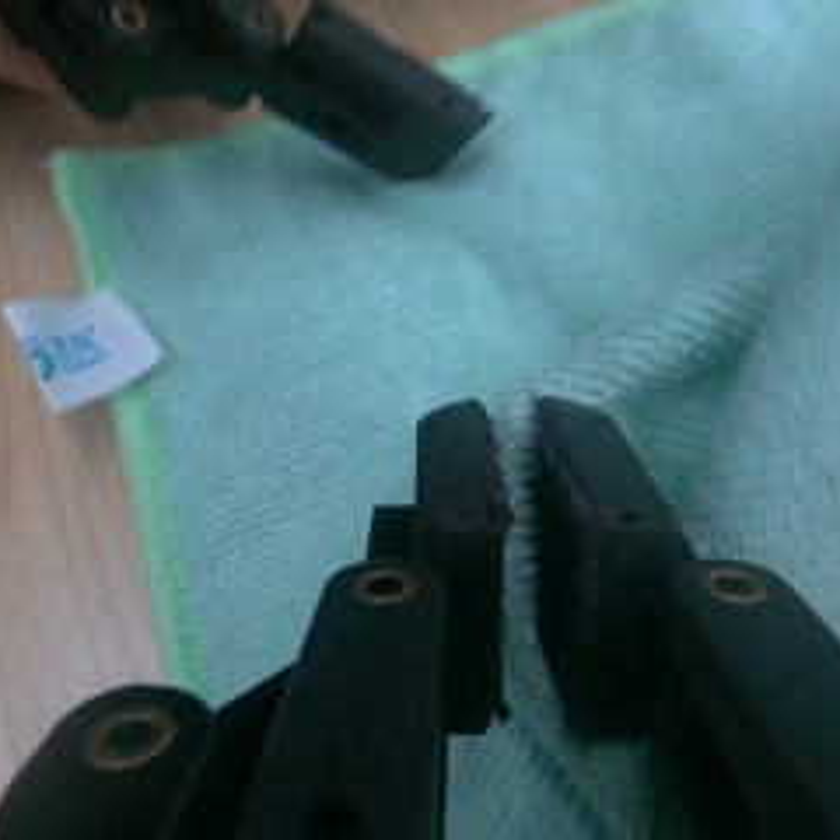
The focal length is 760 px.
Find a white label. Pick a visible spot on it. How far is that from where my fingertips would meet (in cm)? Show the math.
Where the fingertips would meet: pixel (503, 463), depth ≈ 11.2 cm
White label: pixel (82, 351), depth ≈ 15.5 cm
Ahead = object depth - fingertip depth = 15.5 - 11.2 = 4.3 cm
Right of the fingertips ≈ -8.2 cm
Down from the fingertips ≈ -2.0 cm
Distance = √(ahead² + right² + down²) = √(4.3² + (-8.2)² + (-2.0)²) = 9.5 cm
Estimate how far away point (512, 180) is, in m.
0.16
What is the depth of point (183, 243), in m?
0.17
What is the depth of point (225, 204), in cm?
17.5
